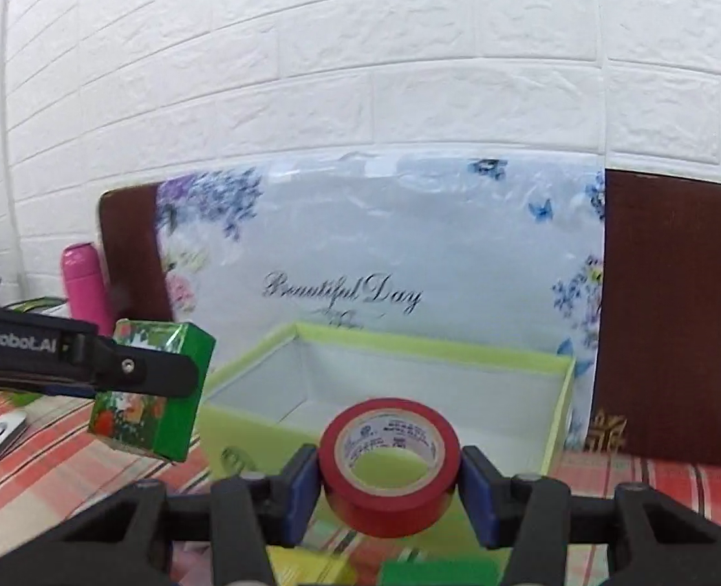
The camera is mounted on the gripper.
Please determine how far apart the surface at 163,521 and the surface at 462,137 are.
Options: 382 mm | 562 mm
382 mm
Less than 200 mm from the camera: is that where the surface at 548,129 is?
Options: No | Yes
No
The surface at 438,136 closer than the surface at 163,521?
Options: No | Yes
No
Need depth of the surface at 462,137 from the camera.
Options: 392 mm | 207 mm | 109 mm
392 mm
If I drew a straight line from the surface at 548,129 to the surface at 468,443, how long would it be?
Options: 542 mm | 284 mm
284 mm
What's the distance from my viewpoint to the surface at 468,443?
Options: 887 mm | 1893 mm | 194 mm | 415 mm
415 mm
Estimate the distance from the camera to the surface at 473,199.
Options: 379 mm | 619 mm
379 mm
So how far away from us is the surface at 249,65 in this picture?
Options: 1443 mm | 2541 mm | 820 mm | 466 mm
466 mm
